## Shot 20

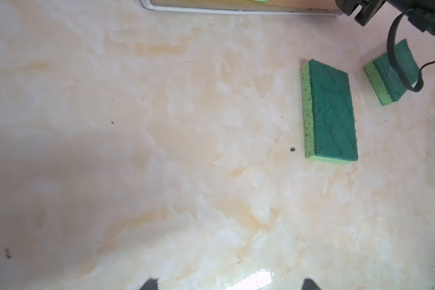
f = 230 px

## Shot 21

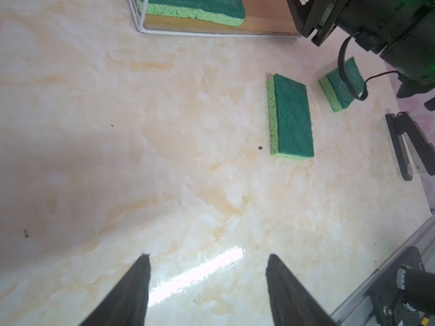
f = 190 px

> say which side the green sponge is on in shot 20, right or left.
Right
